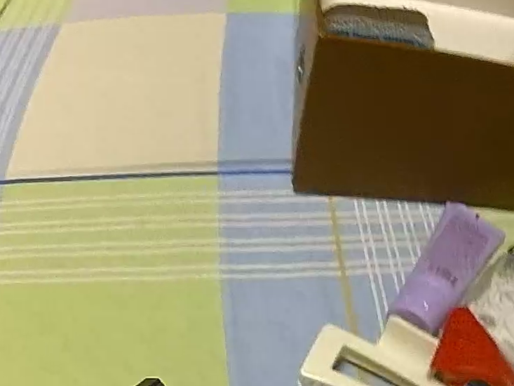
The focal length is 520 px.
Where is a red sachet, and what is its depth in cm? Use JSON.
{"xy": [470, 351], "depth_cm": 24.4}
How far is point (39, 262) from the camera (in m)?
0.278
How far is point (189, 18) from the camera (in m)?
0.397
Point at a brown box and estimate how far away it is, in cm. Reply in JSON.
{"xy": [511, 151], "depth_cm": 28.8}
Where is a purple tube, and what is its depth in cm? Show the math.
Position in the image: (449, 263)
Endpoints: (418, 257), (469, 285)
Span in pixels = √((469 - 418)² + (285 - 257)²) = 58 px
Real span ≈ 3.3 cm
Depth = focal length × real span / span in pixels = 520 × 3.3 / 58 = 29.6 cm
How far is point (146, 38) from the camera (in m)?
0.379
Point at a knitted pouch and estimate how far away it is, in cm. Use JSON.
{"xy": [379, 24], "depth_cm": 37.8}
